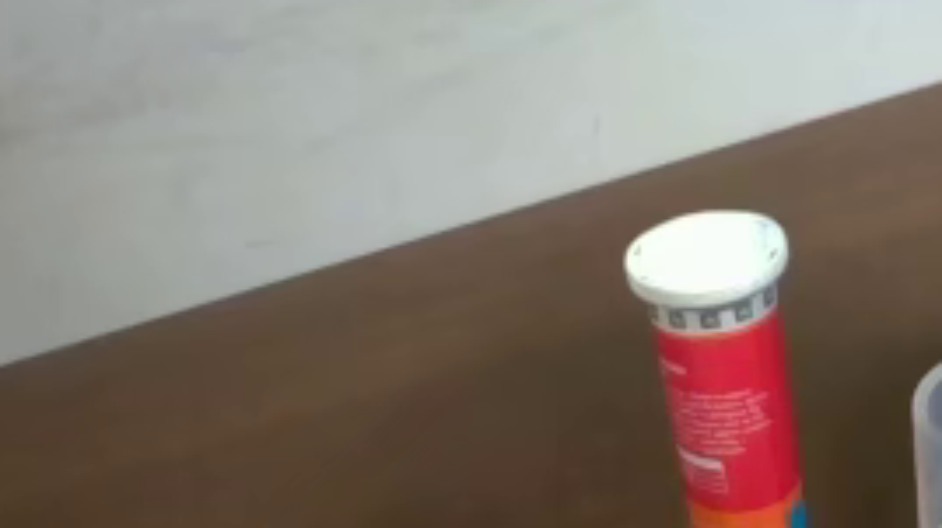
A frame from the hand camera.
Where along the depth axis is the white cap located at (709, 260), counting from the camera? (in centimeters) 24.1 centimeters.
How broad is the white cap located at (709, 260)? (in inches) 1.3 inches.
